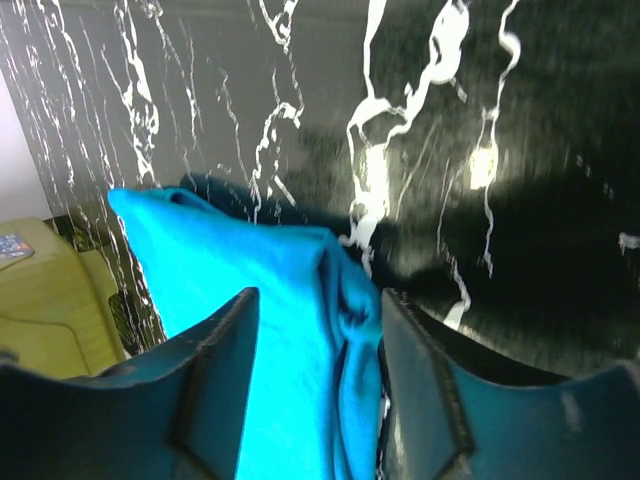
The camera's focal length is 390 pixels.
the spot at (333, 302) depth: 15.8 cm
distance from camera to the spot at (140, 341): 50.3 cm
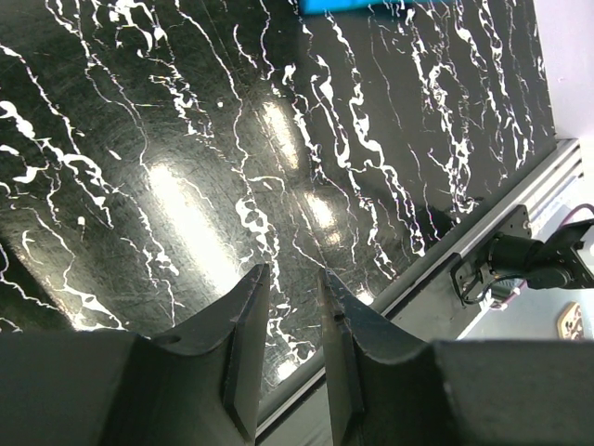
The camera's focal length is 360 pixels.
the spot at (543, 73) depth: 59.6 cm
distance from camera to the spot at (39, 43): 26.1 cm
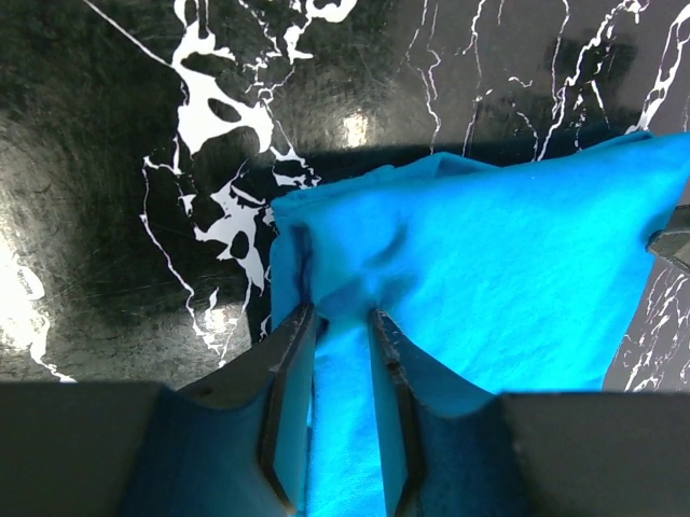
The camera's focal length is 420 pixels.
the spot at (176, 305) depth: 13.9 cm
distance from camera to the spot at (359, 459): 18.3 cm
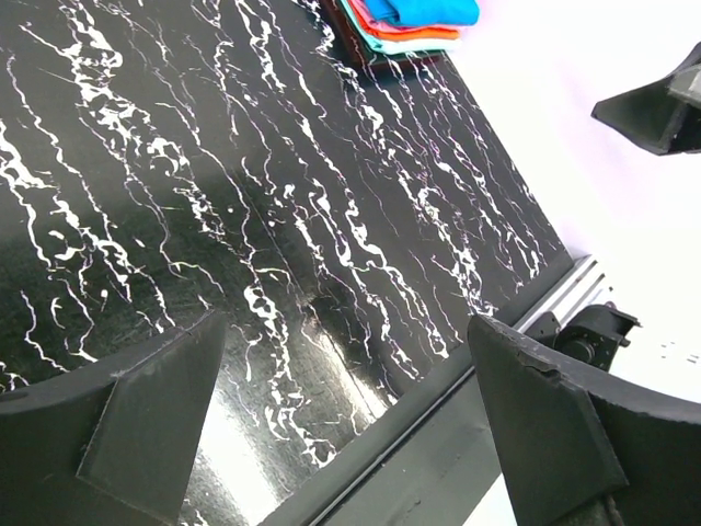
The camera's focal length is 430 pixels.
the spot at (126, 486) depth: 8.7 cm
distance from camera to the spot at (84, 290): 38.4 cm
